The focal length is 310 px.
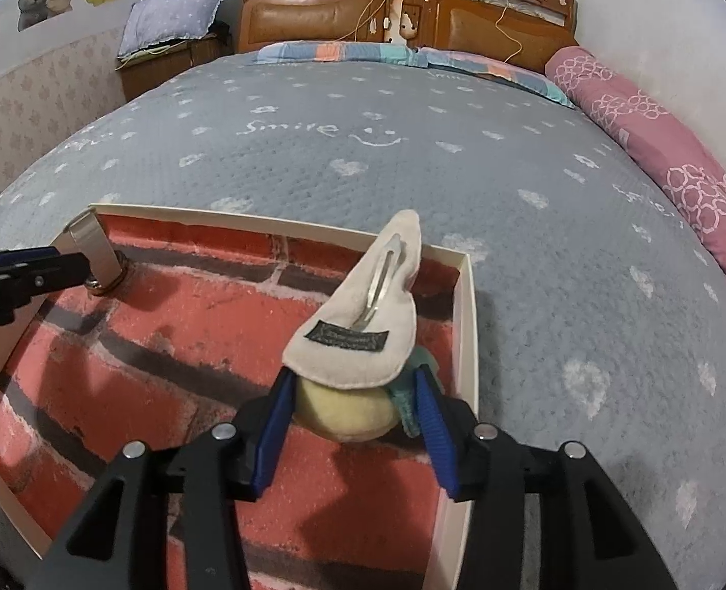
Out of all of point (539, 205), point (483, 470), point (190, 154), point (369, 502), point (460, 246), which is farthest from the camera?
point (190, 154)

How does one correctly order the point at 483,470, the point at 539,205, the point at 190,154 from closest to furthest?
the point at 483,470
the point at 539,205
the point at 190,154

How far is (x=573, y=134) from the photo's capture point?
559 mm

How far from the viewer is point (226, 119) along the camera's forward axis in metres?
0.440

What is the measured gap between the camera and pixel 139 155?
35.4 cm

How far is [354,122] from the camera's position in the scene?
1.381ft

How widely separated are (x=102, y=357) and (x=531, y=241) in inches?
13.40

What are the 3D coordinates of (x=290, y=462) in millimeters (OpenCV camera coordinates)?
(-32, 77, 127)

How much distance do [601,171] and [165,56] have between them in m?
1.877

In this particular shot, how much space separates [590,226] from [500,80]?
98.7 cm

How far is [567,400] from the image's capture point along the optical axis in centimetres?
14.9

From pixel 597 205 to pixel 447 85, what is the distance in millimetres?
634

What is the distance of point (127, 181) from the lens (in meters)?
0.299

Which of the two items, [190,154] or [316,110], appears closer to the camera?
[190,154]

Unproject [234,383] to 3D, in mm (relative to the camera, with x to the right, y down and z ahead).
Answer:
(-67, 46, 150)

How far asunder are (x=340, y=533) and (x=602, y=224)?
38.5 centimetres

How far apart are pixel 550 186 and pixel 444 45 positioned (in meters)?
1.309

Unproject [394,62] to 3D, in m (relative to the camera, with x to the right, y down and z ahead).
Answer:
(0.125, -0.846, 0.913)

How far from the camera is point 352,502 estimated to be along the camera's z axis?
117 mm

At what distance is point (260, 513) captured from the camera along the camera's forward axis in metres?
0.109

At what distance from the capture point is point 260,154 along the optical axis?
32.9cm

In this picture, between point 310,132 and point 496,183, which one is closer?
point 496,183

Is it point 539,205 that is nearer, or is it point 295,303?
point 295,303
